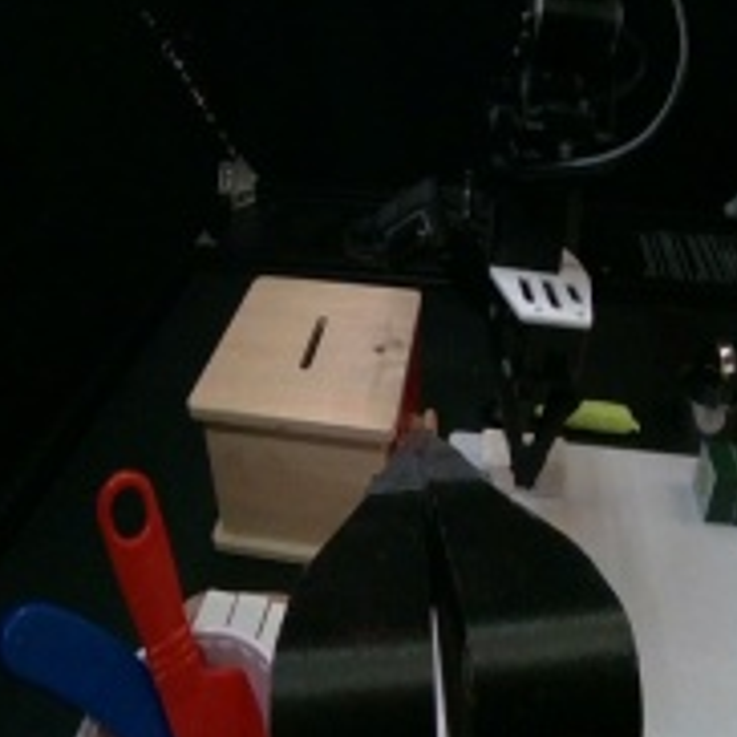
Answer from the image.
more remote of the point at [666, 411] and the point at [131, 568] = point at [666, 411]
depth at the point at [451, 155] (millimeters) = 1047
viewer distance to the point at [54, 78] (millimeters) = 661
the point at [168, 253] camera depth (millimeters) = 899
greater camera distance (the point at [115, 273], the point at [658, 378]) = point at [115, 273]
direct distance the point at [451, 155]–the point at [658, 378] (millimeters) = 512
point-to-point distance the point at [115, 273]–the point at [666, 411] (millimeters) = 632
